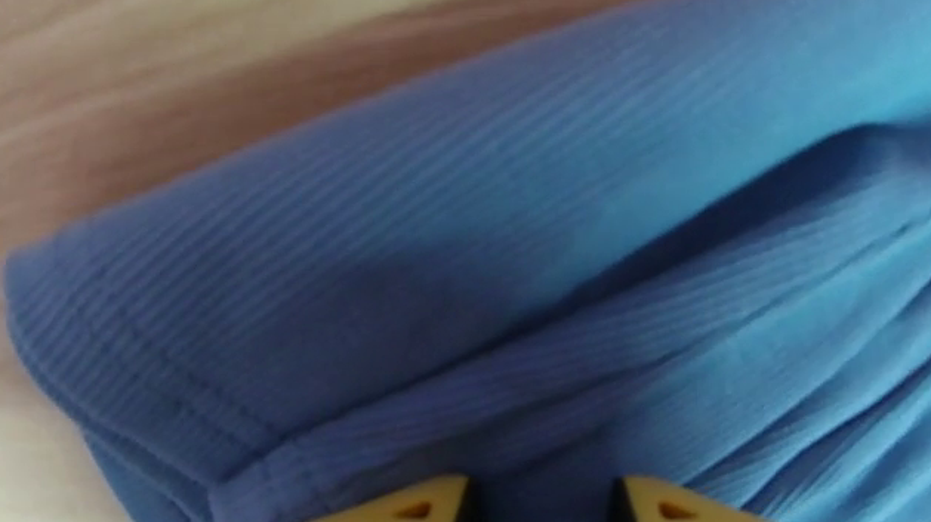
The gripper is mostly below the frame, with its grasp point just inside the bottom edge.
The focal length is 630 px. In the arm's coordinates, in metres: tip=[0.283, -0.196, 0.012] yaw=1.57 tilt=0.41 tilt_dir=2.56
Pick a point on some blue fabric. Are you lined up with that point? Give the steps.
Blue fabric: at (763, 240)
Where the gripper would land: (547, 494)
Offset right in the image: about 0.032 m
Offset up in the image: about 0.041 m
Image right, in the arm's axes = (cos(yaw), sin(yaw)) = (cos(1.57), sin(1.57)) = (0.001, 1.000)
Image up, in the arm's axes = (-sin(yaw), cos(yaw)) = (-1.000, 0.001)
Move = offset right * image right + offset up * image up = 0.032 * (0.001, 1.000) + 0.041 * (-1.000, 0.001) = (-0.041, 0.032) m
Target = tip + move = (0.283, -0.196) + (-0.041, 0.032) = (0.242, -0.164) m
Length of the move = sqrt((-0.041)^2 + 0.032^2) = 0.052 m
Lined up (within 0.02 m)? 0.052 >= 0.02, so no
